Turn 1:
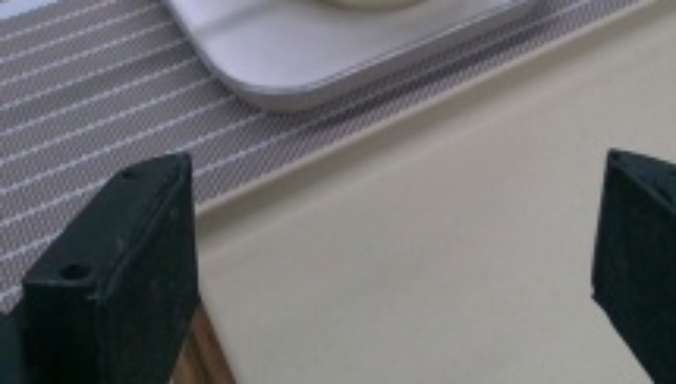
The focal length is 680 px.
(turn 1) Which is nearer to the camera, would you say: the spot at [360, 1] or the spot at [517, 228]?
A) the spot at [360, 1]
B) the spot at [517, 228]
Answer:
B) the spot at [517, 228]
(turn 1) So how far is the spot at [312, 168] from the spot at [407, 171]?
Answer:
1.3 in
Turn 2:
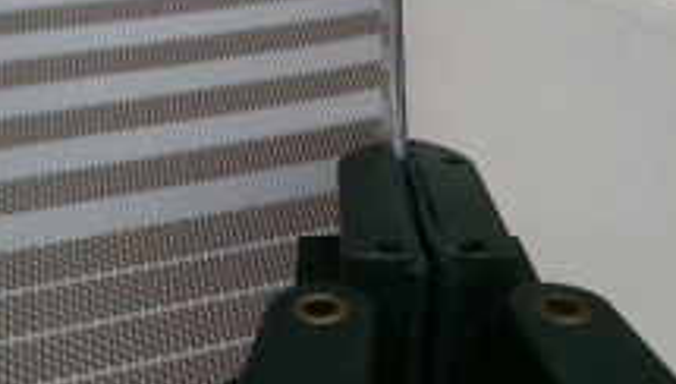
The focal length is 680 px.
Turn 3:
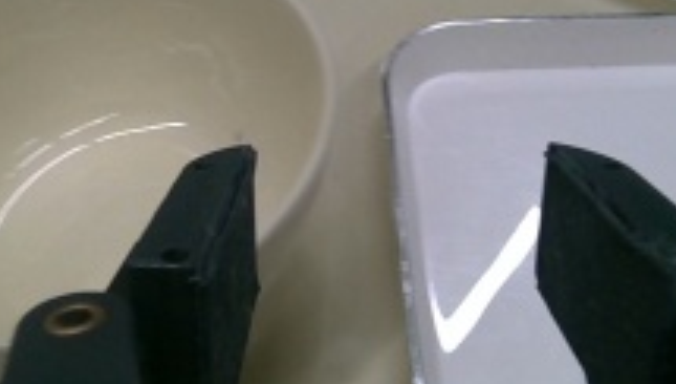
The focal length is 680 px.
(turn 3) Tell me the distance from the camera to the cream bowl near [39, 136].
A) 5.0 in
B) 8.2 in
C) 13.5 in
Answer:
B) 8.2 in
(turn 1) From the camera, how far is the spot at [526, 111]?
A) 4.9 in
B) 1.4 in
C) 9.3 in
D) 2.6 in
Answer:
C) 9.3 in
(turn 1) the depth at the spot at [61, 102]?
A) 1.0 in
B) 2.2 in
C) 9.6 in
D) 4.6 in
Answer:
C) 9.6 in
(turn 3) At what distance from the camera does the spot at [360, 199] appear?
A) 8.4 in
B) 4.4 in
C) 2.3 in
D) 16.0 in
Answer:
A) 8.4 in
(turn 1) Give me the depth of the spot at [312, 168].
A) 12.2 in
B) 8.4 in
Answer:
B) 8.4 in
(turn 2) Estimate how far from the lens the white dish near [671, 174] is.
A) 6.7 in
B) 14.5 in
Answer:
A) 6.7 in
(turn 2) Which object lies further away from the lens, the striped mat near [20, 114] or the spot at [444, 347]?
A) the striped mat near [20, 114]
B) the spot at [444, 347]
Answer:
A) the striped mat near [20, 114]
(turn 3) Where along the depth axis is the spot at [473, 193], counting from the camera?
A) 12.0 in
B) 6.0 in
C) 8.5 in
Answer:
C) 8.5 in
